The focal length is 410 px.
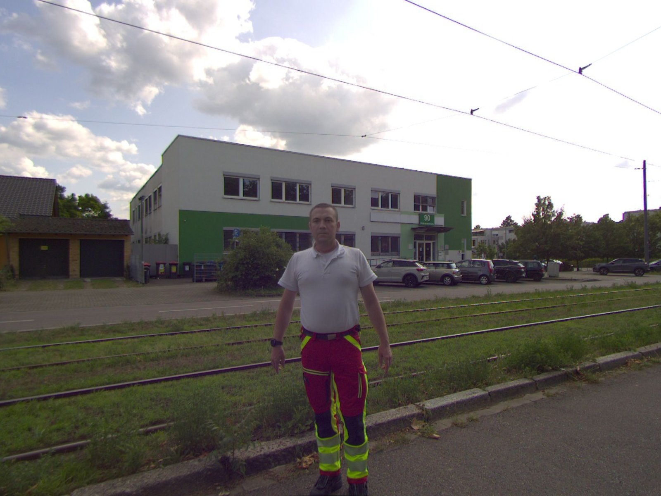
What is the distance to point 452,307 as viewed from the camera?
11230mm

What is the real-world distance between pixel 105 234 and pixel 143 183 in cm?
1715

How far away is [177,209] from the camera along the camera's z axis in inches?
1073

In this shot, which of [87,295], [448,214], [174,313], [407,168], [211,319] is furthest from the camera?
[448,214]

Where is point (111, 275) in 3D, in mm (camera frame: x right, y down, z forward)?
(-12838, 1581, 23947)

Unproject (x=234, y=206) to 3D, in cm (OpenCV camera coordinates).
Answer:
(-688, -284, 2936)

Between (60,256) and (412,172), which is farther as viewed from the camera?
(412,172)

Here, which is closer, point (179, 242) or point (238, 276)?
point (238, 276)

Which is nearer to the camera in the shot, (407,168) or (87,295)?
(87,295)

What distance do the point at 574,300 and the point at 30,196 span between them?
108 ft

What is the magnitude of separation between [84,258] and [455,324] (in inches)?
943

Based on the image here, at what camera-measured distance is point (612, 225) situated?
50.8m

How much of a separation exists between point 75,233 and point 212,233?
320 inches

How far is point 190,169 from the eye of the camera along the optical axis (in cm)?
2773

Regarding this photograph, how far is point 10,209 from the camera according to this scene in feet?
84.5

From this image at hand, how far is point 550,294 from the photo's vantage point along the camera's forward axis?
1400cm

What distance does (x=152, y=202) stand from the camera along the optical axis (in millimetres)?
36829

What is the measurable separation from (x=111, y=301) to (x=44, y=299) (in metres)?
2.64

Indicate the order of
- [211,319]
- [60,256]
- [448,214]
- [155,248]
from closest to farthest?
[211,319] < [60,256] < [155,248] < [448,214]

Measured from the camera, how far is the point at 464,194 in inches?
1667

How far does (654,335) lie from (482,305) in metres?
4.55

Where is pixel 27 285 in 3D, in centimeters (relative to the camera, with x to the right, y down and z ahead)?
(-1428, 171, 1925)

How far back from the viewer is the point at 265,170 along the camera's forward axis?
30.6 metres
